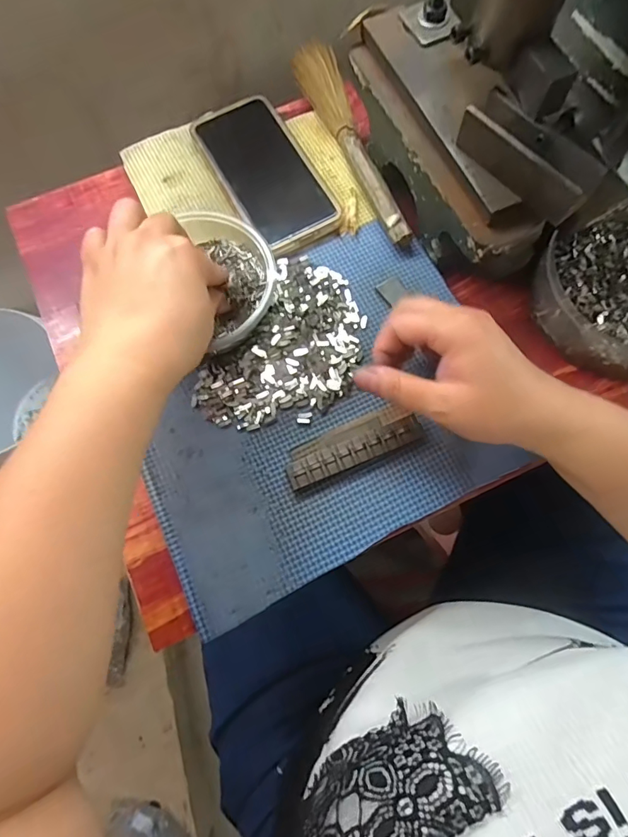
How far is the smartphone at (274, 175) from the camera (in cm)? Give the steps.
Edge pixels: (223, 108), (309, 244)
Real size parallel to the image plane ≈ 13.7 cm
Apparent size = sqrt((309 - 223)^2 + (244 - 108)^2) = 161 px
Focal length ≈ 470 px
Depth = focal length * real size / apparent size = 470 * 13.7 / 161 = 40.0 cm
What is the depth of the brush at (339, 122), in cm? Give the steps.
Edge pixels: (306, 44), (393, 244)
Real size parallel to the image plane ≈ 18.9 cm
Apparent size = sqrt((393 - 306)^2 + (244 - 44)^2) = 218 px
Depth = focal length * real size / apparent size = 470 * 18.9 / 218 = 40.7 cm
